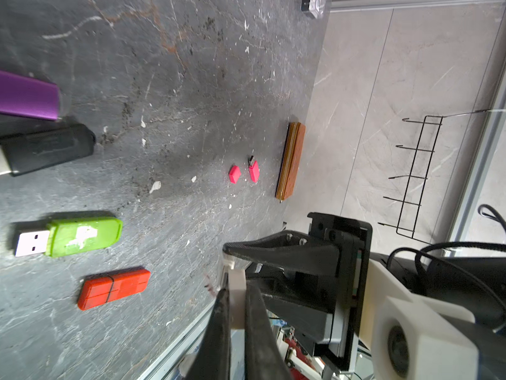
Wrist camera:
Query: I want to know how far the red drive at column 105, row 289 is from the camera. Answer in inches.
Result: Looks like 6.0 inches.
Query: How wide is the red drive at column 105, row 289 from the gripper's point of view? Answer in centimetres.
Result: Maybe 2.0 centimetres.
